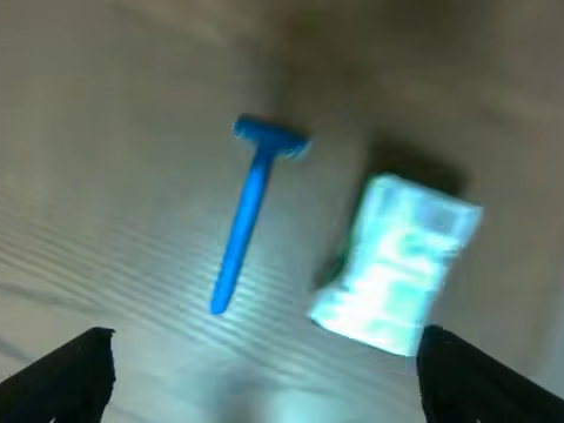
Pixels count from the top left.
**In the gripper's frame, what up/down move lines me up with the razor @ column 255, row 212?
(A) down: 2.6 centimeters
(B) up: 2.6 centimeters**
(A)

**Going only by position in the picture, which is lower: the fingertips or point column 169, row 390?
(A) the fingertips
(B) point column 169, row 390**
(B)

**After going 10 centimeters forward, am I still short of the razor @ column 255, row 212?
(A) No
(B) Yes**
(B)

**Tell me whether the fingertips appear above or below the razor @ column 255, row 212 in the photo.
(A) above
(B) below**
(B)

